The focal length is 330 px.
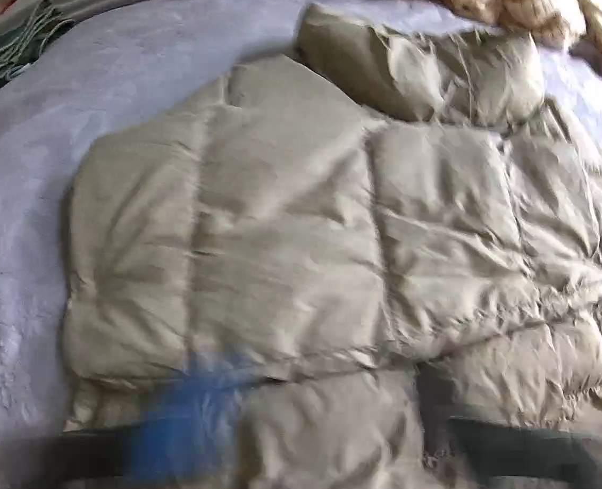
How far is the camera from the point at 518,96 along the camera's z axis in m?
0.220

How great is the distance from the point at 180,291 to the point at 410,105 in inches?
8.00

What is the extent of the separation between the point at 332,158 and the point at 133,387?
17.0cm

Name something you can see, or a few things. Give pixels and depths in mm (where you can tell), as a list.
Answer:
- beige quilted puffer jacket (362, 242): 168 mm
- pale fringe (20, 50)

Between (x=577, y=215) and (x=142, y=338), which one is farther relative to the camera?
(x=577, y=215)

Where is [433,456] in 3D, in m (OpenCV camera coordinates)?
(0.061, 0.098, 0.120)

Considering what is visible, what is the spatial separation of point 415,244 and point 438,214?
0.027 metres

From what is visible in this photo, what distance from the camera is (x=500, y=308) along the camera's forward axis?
0.148 meters

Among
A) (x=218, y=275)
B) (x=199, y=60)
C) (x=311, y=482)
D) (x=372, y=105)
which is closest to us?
(x=311, y=482)

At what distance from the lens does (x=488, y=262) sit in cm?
16.1

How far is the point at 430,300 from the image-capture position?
0.154m

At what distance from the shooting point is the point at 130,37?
0.329m

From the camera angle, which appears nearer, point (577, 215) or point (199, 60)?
point (577, 215)

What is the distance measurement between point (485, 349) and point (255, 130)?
18.3 cm

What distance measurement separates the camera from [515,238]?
17.3cm

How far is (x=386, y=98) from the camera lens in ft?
0.730

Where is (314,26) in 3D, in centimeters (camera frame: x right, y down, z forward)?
(0.9, -18.3, 22.9)

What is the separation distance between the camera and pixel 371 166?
0.190 meters
